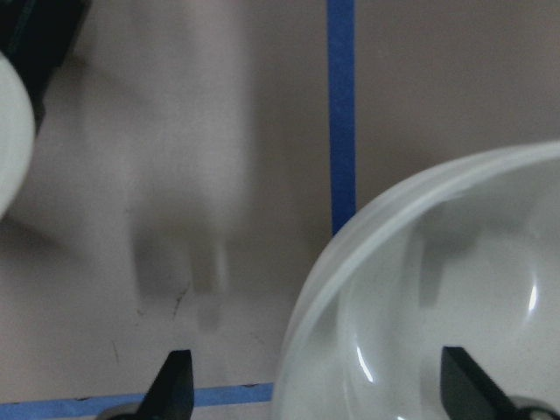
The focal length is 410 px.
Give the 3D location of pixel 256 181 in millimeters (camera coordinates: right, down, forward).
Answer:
(-10, -12, 159)

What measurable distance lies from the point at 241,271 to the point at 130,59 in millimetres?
91

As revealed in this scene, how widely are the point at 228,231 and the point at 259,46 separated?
7.1 cm

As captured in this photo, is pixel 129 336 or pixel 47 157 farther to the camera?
pixel 129 336

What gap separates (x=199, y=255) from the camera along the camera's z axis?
165 mm

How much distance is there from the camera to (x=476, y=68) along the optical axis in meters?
0.15

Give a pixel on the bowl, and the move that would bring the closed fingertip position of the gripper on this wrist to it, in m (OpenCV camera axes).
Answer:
(419, 289), offset (0.045, -0.025, 0.010)

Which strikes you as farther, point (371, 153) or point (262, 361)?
point (262, 361)

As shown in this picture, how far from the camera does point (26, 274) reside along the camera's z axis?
0.16 m

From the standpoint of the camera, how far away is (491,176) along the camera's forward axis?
6.12 inches

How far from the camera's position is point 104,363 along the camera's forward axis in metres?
0.17

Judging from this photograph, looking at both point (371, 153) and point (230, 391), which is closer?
point (371, 153)

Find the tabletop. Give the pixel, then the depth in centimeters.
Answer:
[175, 158], 15.4 centimeters

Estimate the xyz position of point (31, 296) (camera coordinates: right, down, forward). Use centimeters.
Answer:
(-10.2, 3.4, 16.5)

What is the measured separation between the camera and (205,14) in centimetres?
14.2

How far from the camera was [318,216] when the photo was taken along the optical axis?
164 mm

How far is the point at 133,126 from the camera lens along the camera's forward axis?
0.15m

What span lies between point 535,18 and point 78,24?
0.16 meters

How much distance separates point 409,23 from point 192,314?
0.468 feet
